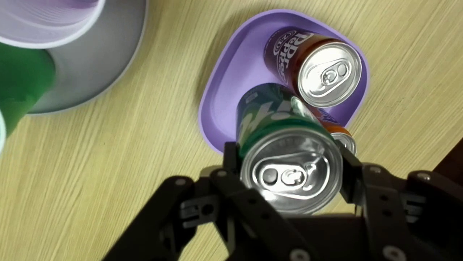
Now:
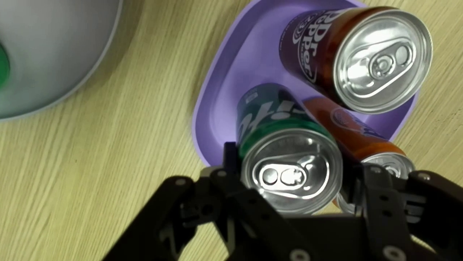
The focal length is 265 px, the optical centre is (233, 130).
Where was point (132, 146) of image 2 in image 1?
[149, 131]
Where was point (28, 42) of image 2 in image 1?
[69, 52]
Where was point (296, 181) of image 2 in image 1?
moved
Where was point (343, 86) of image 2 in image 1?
[305, 89]
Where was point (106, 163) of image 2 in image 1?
[128, 145]
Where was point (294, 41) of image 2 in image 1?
[274, 53]
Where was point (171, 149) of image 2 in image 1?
[180, 133]
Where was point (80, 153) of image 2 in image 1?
[108, 138]
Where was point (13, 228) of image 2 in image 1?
[53, 198]
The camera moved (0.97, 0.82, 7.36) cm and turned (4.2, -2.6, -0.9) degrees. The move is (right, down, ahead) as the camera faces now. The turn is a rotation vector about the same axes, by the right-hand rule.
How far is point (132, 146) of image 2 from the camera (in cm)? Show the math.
Match in image 1: (149, 131)
Lens distortion: small
Without the rotation = (149, 131) rotated by (-4.2, 2.6, 0.9) degrees = (162, 149)
Disparity in x = 162 − 132 = 30 px
Pixels from centre = 162 − 233 = -71 px
Depth = (focal length × move right − pixels from centre × move ahead) ÷ disparity = (265 × 0.97 − (-71) × 7.36) ÷ 30 = (257.05 − (-522.56)) ÷ 30 = 779.61 ÷ 30 = 26.0 cm
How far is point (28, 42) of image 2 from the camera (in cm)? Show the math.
Match in image 1: (69, 52)
Lens distortion: small
Without the rotation = (69, 52) rotated by (-4.2, 2.6, 0.9) degrees = (89, 72)
Disparity in x = 89 − 28 = 61 px
Pixels from centre = 89 − 233 = -144 px
Depth = (focal length × move right − pixels from centre × move ahead) ÷ disparity = (265 × 0.97 − (-144) × 7.36) ÷ 61 = (257.05 − (-1059.84)) ÷ 61 = 1316.89 ÷ 61 = 21.6 cm
